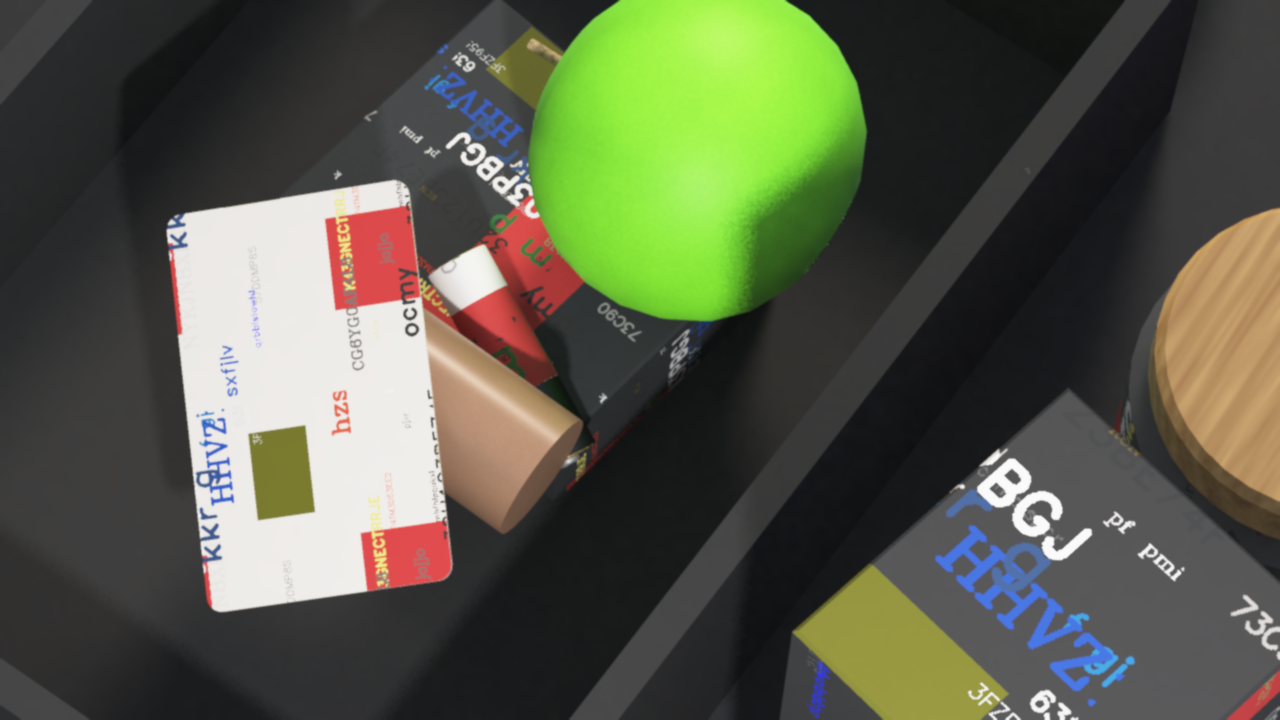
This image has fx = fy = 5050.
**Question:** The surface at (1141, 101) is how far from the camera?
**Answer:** ~115.2 cm

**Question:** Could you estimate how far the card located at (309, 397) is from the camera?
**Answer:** ~107.2 cm

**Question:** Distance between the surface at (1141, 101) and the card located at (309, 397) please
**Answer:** ~21.2 cm

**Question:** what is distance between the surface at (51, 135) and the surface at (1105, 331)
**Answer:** ~24.5 cm

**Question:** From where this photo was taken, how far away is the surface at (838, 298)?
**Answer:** ~116.1 cm

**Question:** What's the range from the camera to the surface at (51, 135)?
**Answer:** ~113.1 cm

